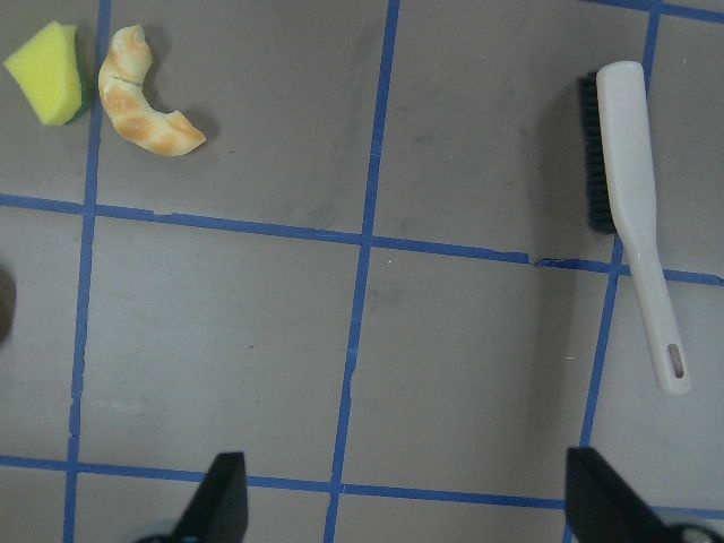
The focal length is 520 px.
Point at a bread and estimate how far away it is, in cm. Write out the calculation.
Pixel: (141, 103)
Opposite edges: (110, 47), (173, 155)
Span in pixels = √((173 - 110)² + (155 - 47)²) = 125 px
Actual span ≈ 10.0 cm
Depth = focal length · actual span / span in pixels = 520 · 10.0 / 125 = 41.6 cm
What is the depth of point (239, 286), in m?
0.48
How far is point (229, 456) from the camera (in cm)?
14.1
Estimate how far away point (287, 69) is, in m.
0.46
